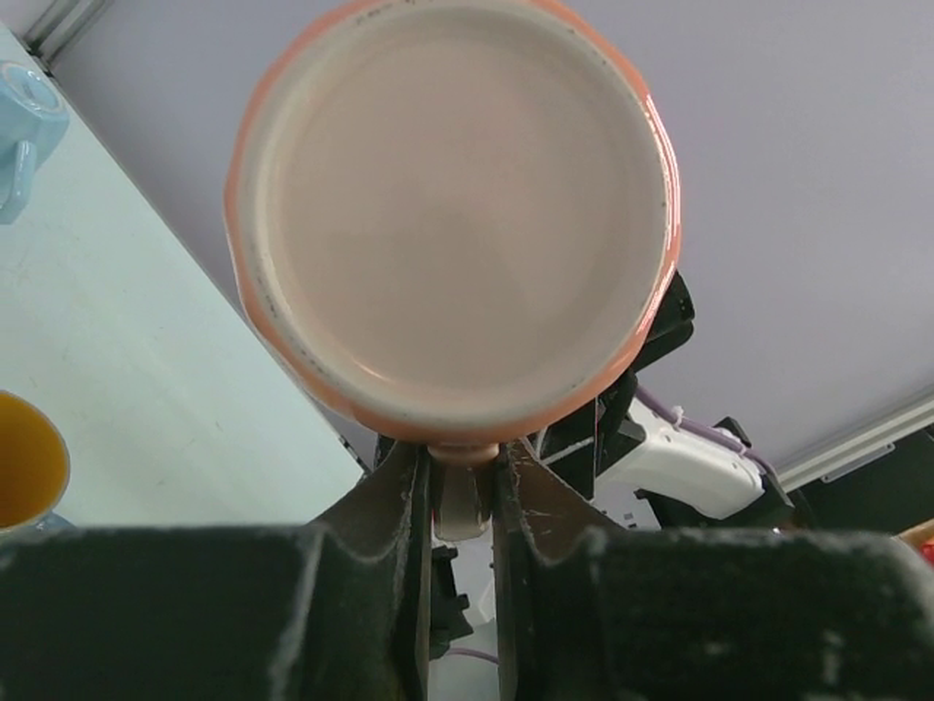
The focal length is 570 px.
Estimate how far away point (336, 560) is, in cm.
4.1
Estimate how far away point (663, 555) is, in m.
0.03
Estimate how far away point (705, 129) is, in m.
0.69
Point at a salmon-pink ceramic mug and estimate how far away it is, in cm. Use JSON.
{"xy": [453, 190], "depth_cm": 9.8}
